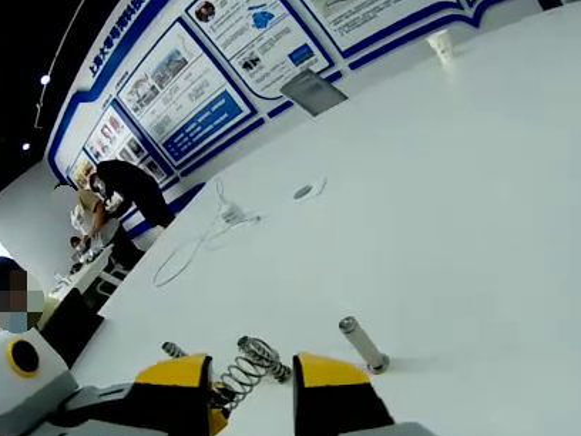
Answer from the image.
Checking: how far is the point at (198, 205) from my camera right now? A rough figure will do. 103 centimeters
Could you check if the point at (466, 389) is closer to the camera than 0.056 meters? no
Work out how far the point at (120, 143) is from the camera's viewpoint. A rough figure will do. 295 centimeters
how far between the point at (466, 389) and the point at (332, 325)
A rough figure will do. 14 centimeters
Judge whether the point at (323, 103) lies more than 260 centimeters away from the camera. no
